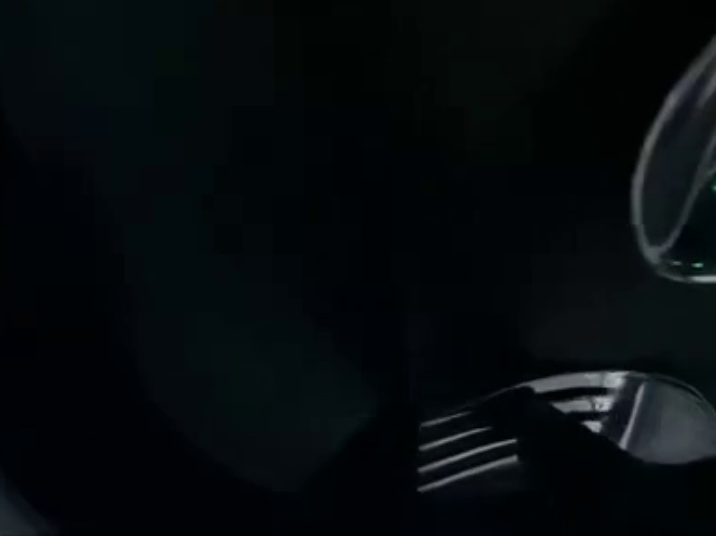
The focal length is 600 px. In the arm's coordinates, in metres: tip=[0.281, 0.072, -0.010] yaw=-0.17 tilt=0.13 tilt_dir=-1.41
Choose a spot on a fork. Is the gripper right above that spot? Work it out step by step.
Fork: pixel (637, 407)
Spot straight below the gripper: (479, 419)
Gap right in the image ≈ 0.032 m
Gap up in the image ≈ -0.001 m
Image right, in the arm's axes = (cos(yaw), sin(yaw)) = (cos(-0.17), sin(-0.17)) = (0.986, -0.169)
Image up, in the arm's axes = (-sin(yaw), cos(yaw)) = (0.169, 0.986)
Move = gap right * image right + gap up * image up = 0.032 * (0.986, -0.169) + (-0.001) * (0.169, 0.986) = (0.031, -0.006) m
New position = tip + move = (0.281, 0.072) + (0.031, -0.006) = (0.312, 0.066) m
Length of the move = sqrt(0.031^2 + (-0.006)^2) = 0.032 m
Lined up (within 0.02 m)? 0.032 >= 0.02, so no
